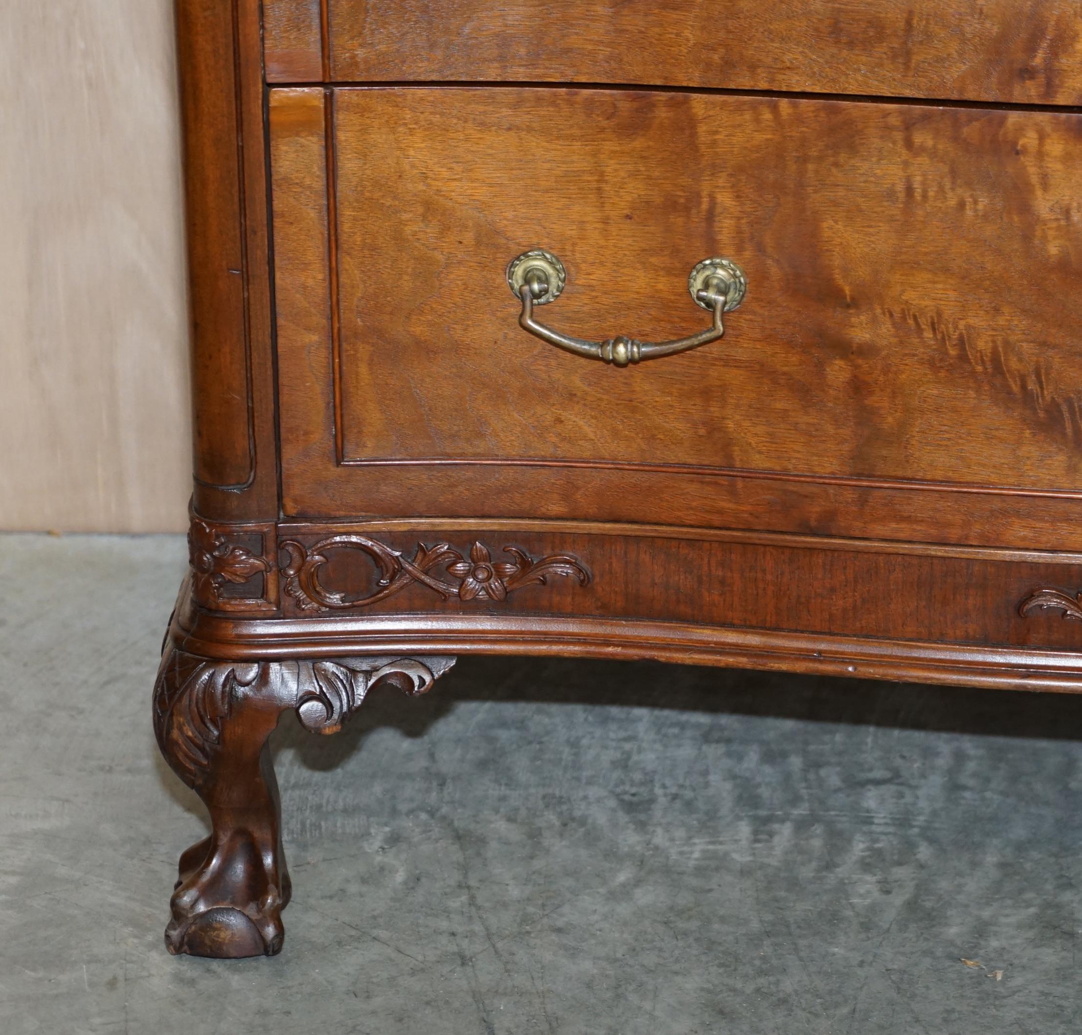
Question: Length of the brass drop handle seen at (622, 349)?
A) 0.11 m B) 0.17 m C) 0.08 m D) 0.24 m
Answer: A)

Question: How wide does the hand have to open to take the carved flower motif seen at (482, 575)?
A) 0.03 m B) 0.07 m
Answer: A)

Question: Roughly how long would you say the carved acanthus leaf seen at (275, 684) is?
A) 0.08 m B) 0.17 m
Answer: B)

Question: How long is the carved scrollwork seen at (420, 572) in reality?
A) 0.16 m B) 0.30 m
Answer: A)

